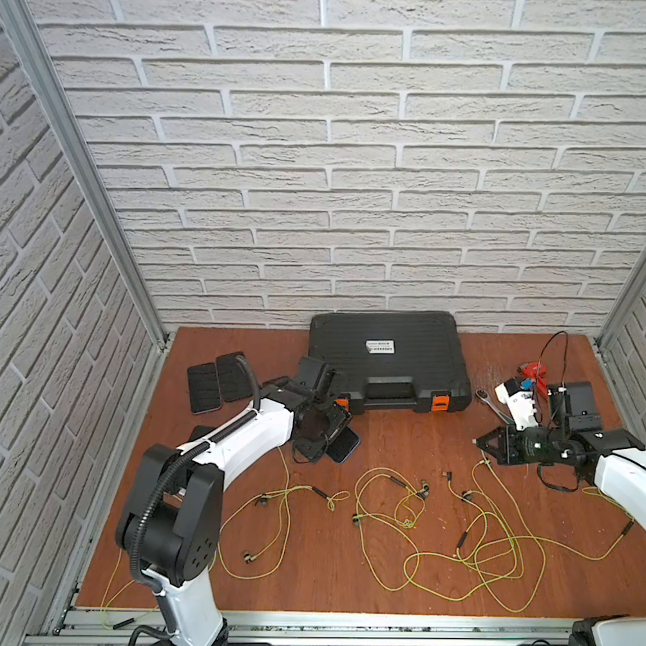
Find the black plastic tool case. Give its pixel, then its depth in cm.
(396, 360), 110.7 cm
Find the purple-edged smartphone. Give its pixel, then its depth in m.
(203, 389), 1.112 m
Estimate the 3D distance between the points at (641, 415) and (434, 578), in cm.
66.4
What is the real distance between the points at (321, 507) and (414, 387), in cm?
32.9
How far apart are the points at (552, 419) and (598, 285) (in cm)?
60.6
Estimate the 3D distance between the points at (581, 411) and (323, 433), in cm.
41.2
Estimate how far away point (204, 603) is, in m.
0.605
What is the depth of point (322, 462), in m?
0.904
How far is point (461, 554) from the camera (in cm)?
87.6
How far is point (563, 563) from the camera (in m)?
0.871
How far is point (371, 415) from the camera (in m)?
1.078
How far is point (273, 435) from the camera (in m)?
0.630
